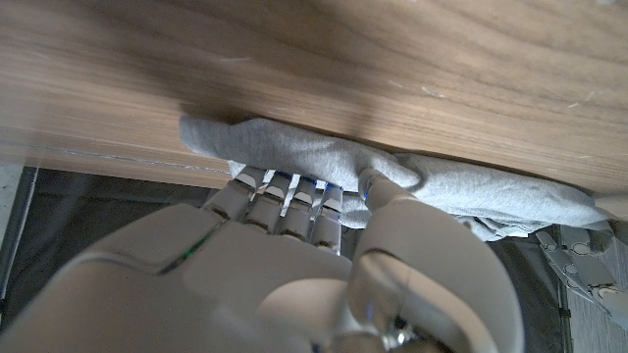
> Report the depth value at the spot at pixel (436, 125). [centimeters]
around 13 centimeters
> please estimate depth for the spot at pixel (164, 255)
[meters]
around 0.06 meters
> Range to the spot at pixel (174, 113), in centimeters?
around 15 centimeters
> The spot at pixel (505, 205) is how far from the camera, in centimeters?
around 18 centimeters
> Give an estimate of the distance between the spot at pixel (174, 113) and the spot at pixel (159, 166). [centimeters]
around 23 centimeters
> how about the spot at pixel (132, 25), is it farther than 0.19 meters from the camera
no
